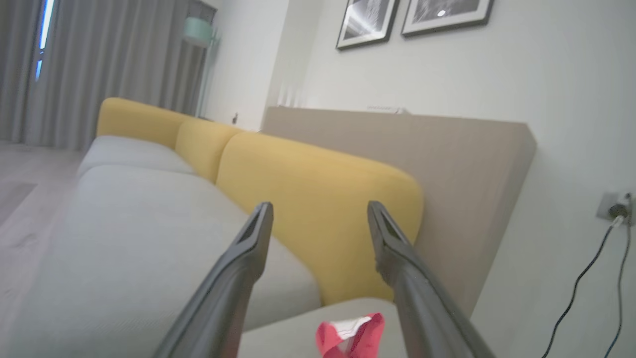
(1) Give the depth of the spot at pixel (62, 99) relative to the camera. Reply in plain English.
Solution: From where the picture was taken, the spot at pixel (62, 99) is about 228.1cm away.
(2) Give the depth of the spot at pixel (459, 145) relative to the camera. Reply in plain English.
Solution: From where the picture was taken, the spot at pixel (459, 145) is about 76.9cm away.
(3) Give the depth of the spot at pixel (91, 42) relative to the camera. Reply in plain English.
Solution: From where the picture was taken, the spot at pixel (91, 42) is about 230.3cm away.
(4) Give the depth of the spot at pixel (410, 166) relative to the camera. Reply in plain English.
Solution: From where the picture was taken, the spot at pixel (410, 166) is about 88.8cm away.
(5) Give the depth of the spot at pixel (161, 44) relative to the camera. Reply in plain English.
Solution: From where the picture was taken, the spot at pixel (161, 44) is about 266.7cm away.
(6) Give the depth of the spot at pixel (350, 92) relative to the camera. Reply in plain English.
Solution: From where the picture was taken, the spot at pixel (350, 92) is about 149.8cm away.
